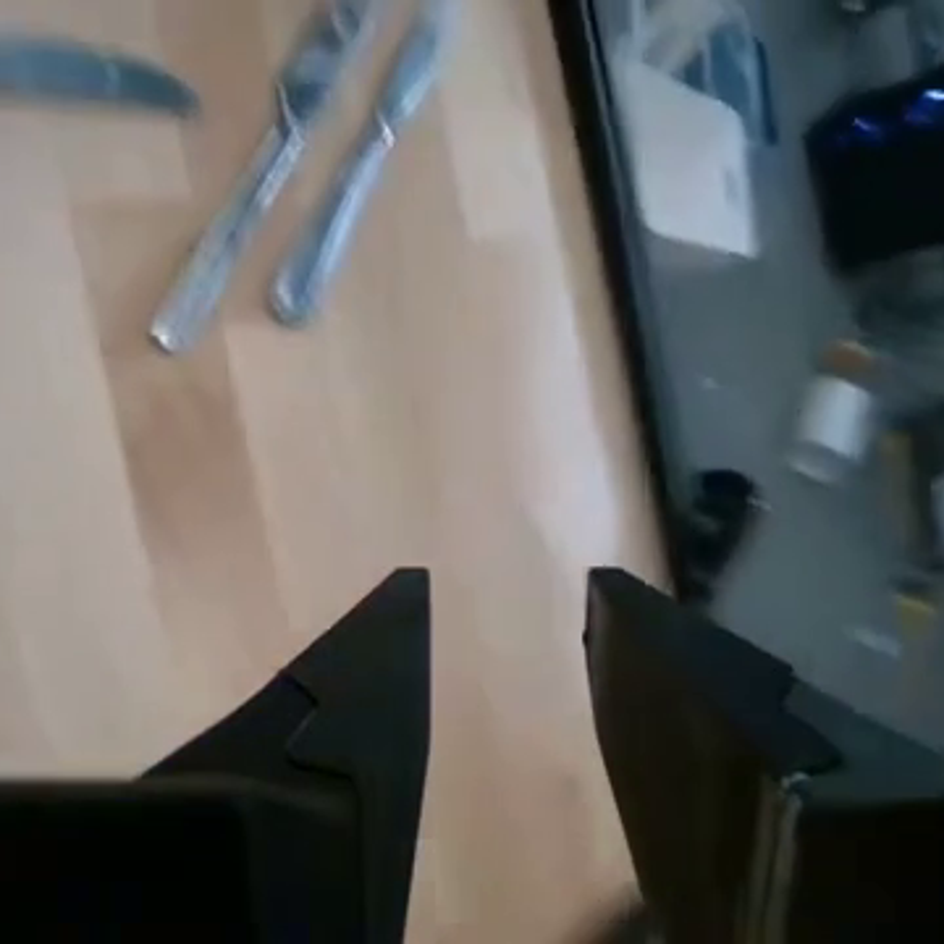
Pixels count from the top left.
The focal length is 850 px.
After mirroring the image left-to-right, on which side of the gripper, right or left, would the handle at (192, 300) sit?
Right
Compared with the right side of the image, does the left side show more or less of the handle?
More
